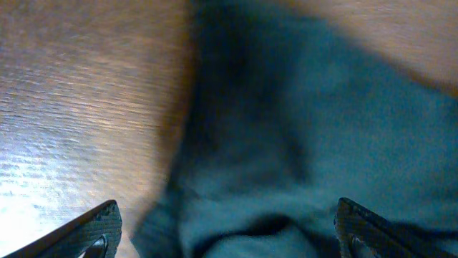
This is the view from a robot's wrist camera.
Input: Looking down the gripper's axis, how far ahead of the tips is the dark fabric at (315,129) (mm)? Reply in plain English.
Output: Projected onto the approach axis, the distance from the fingertips to the dark fabric at (315,129) comes to 40 mm.
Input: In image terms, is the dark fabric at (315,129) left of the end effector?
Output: no
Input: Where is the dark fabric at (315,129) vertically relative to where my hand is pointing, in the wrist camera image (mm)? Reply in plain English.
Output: In the gripper's frame, the dark fabric at (315,129)'s up/down displacement from the approach line is 18 mm up.
